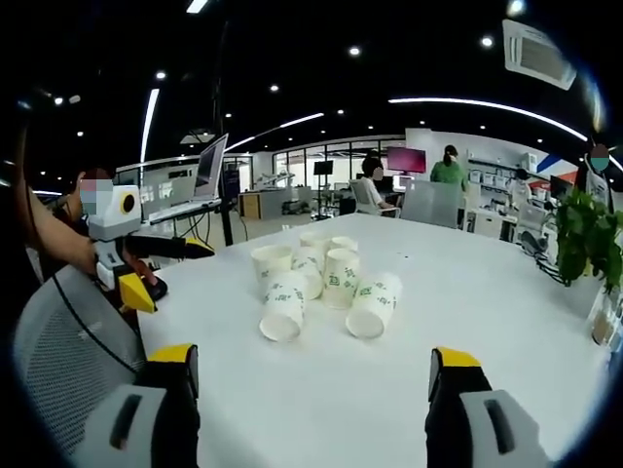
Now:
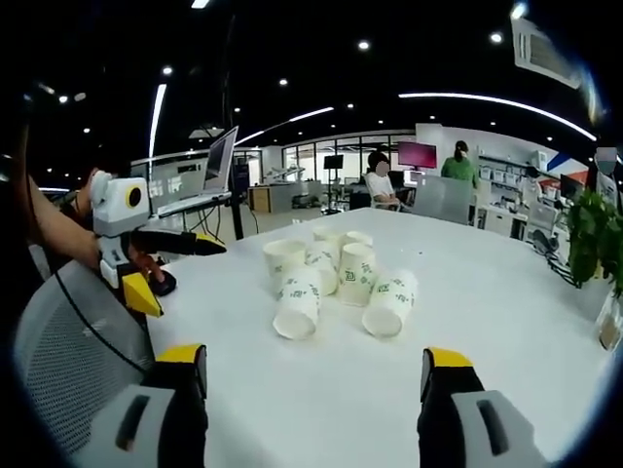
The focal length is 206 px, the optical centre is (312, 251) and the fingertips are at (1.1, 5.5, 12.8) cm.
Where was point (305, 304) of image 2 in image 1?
[290, 308]
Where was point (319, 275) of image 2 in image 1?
[305, 280]
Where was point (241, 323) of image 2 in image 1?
[230, 326]
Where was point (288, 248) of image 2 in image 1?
[276, 253]
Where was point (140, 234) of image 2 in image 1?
[133, 239]
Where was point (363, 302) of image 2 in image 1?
[347, 305]
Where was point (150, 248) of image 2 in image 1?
[142, 252]
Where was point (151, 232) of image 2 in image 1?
[143, 237]
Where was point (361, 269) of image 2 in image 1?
[345, 274]
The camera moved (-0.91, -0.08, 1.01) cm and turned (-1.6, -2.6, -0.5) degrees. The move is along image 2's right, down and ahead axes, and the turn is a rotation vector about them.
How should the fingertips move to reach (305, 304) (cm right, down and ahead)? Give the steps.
In image 1: (290, 308)
Lens distortion: small
Corrected for the turn = (290, 308) rotated by (1.6, 2.6, 0.5) degrees = (299, 301)
Shift in x = 299 - 305 = -6 px, too small to triangulate
Depth by eye ≈ 23.5 cm
Right of the camera ≈ -0.8 cm
Down from the camera ≈ 6.3 cm
From the fingertips = (right, down, depth) - fingertips = (-0.8, 6.3, 23.5) - (1.1, 5.5, 12.8) = (-1.9, 0.8, 10.7) cm
Between the fingers? no
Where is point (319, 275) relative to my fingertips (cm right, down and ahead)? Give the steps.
In image 1: (305, 280)
Lens distortion: small
Corrected for the turn = (305, 280) rotated by (1.6, 2.6, 0.5) degrees = (314, 274)
Shift in x = 314 - 319 = -5 px, too small to triangulate
Depth by eye ≈ 29.9 cm
Right of the camera = (x - centre x) · depth / focal length = (319 - 312) · 29.9 / 206 = 1.0 cm
Down from the camera = (y - centre y) · depth / focal length = (275 - 251) · 29.9 / 206 = 3.5 cm
From the fingertips = (right, down, depth) - fingertips = (1.0, 3.5, 29.9) - (1.1, 5.5, 12.8) = (-0.1, -2.0, 17.1) cm
Between the fingers? no
